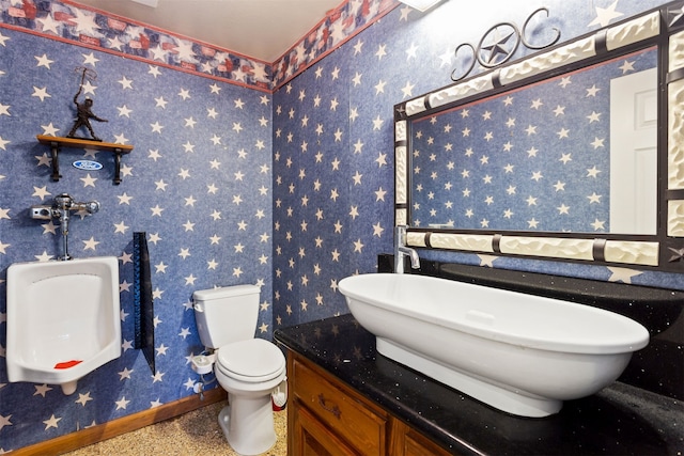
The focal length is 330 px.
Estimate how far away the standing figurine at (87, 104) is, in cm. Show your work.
Edges: (85, 67), (73, 138)
Physical span ≈ 38.3 cm
Apparent span = √((85 − 73)² + (138 − 67)²) = 72 px
Depth = focal length × physical span / apparent span = 330 × 38.3 / 72 = 175.5 cm
